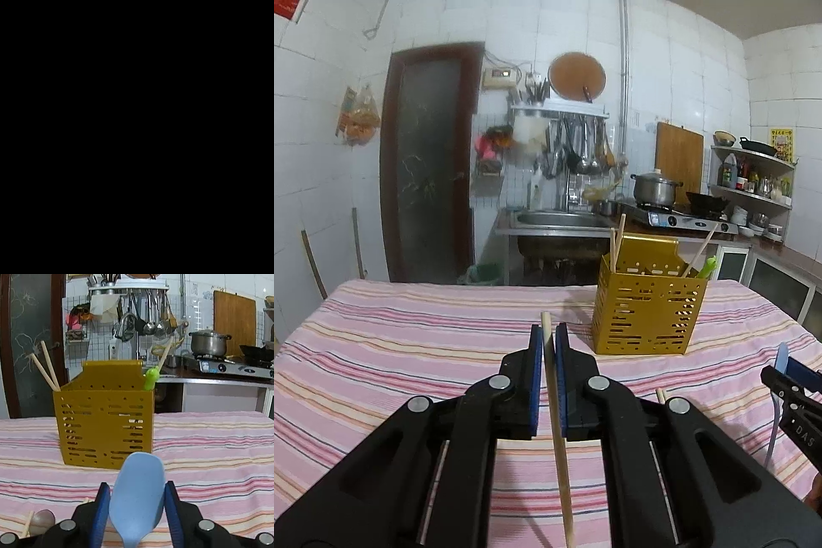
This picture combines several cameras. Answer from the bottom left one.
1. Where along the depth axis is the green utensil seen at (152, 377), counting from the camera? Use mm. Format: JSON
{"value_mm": 265}
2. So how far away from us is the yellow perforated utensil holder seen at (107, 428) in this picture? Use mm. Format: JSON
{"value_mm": 299}
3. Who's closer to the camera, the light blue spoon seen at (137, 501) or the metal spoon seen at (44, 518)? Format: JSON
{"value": "light blue spoon"}
